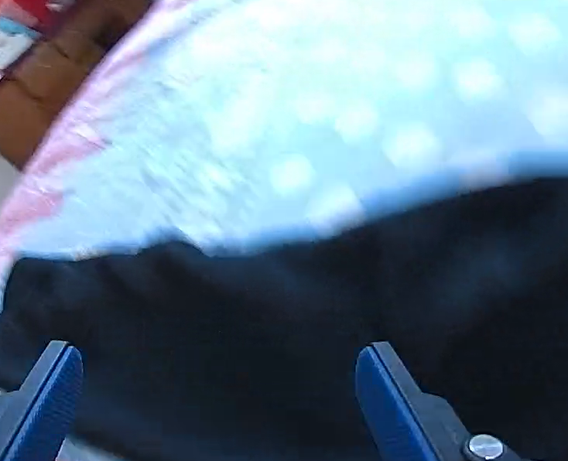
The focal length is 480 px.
Input: Work out how much farther the spot at pixel 90,122 lies from the camera than the black pants at 367,311 does. Give it in centimeters.
Output: 49.3 centimeters behind.
Input: Work out how much farther the spot at pixel 135,82 lies from the camera than the spot at pixel 340,189 does. Give it in centimeters.
Output: 43.3 centimeters behind.
Input: Work out how much farther the spot at pixel 152,46 lies from the camera than the spot at pixel 306,329 does. Give it in centimeters.
Output: 53.4 centimeters behind.
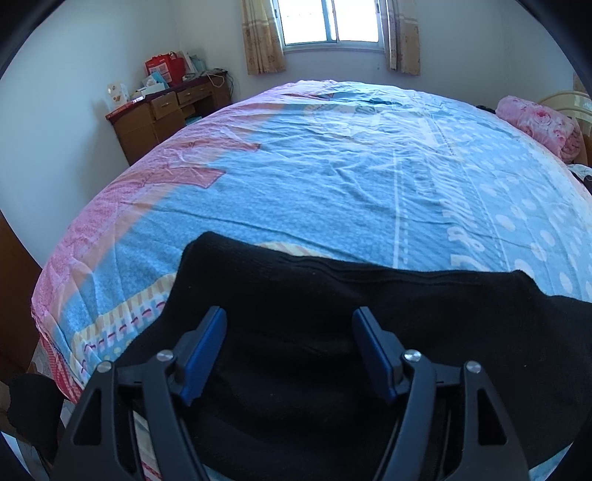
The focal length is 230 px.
Input: Work out how much farther the spot at pixel 111,297 lies from the camera than the black pants at 333,315 does. Give it in centimeters.
Output: 2.9 centimeters behind.
Input: Work out how much farther the bed at 333,177 lies from the camera than the spot at pixel 439,205 does. Give it in centimeters.
Output: 4.8 centimeters behind.
Input: Work out how much farther the spot at pixel 97,239 lies from the camera than the spot at pixel 404,320 does. Give it in centimeters.
Output: 9.0 centimeters behind.
